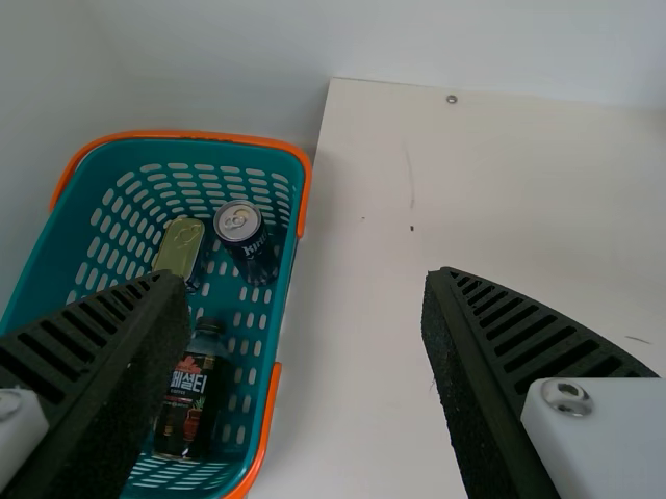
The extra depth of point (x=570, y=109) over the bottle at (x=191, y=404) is eight centimetres.
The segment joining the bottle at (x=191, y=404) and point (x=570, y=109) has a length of sixty-one centimetres.
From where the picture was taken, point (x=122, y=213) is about fifty-two centimetres away.
